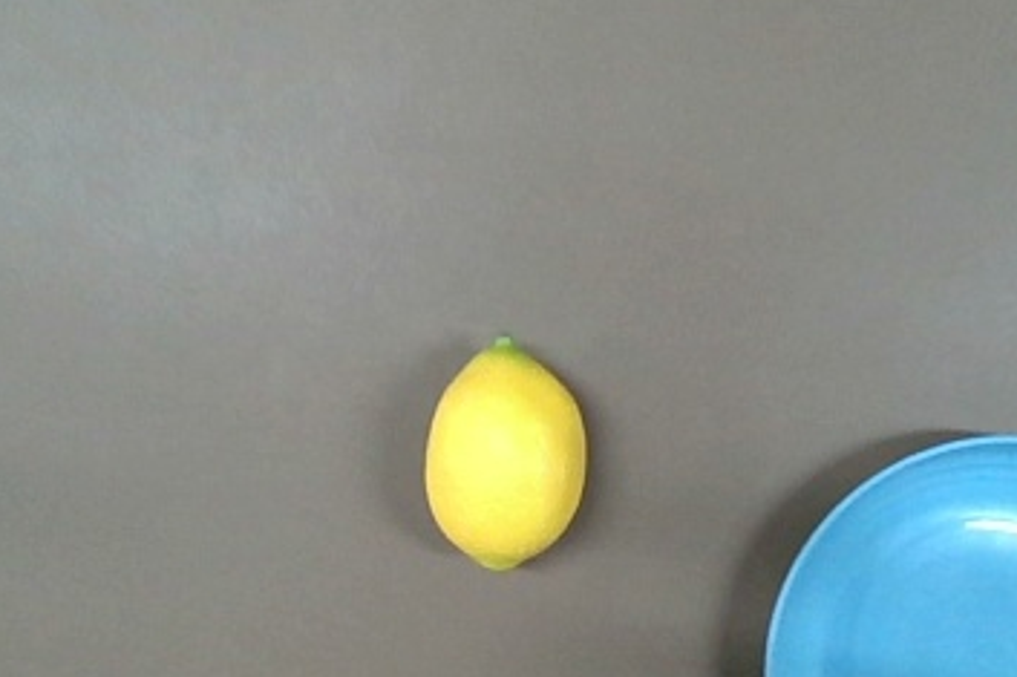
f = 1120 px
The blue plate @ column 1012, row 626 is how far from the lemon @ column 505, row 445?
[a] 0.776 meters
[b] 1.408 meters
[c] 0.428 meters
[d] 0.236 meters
d

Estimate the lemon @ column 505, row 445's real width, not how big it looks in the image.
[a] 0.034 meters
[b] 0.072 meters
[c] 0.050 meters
b

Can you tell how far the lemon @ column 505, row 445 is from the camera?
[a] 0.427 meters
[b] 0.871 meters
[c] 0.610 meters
a

